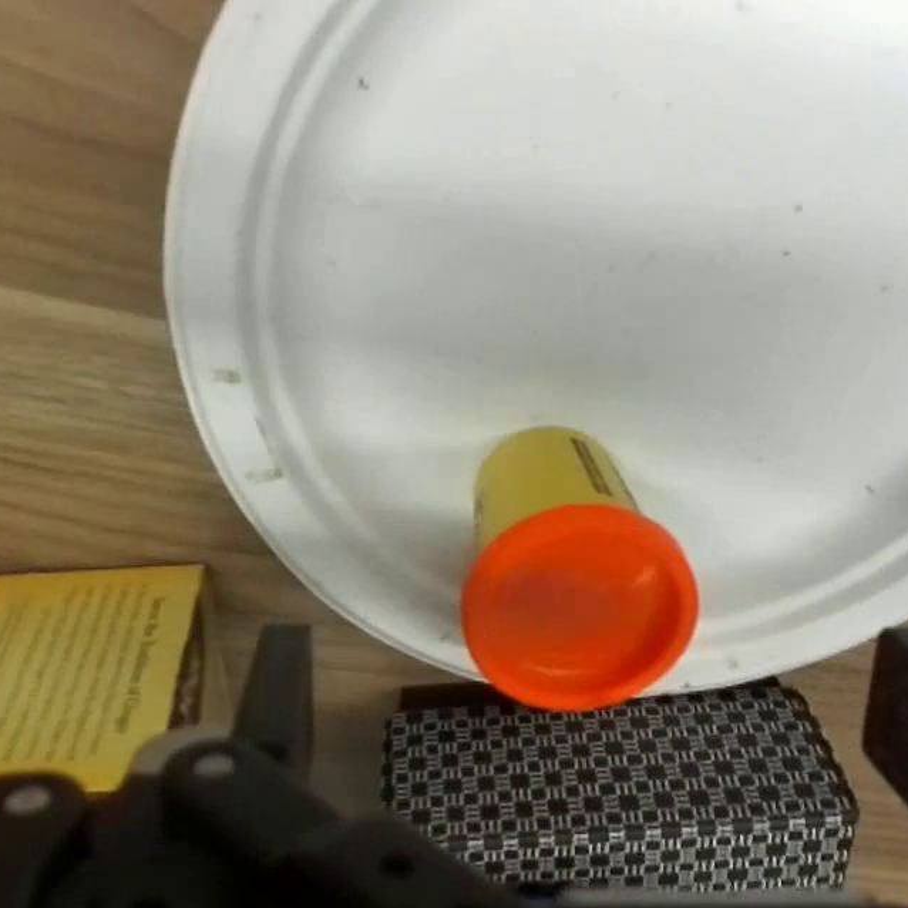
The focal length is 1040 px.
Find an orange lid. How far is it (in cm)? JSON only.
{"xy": [579, 592], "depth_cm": 21.9}
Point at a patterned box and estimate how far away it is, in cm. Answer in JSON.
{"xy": [673, 792], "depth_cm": 26.0}
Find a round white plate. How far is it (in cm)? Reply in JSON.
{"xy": [794, 239], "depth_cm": 23.2}
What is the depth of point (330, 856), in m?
0.092
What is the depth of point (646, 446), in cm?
26.1
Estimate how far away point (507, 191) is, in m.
0.227
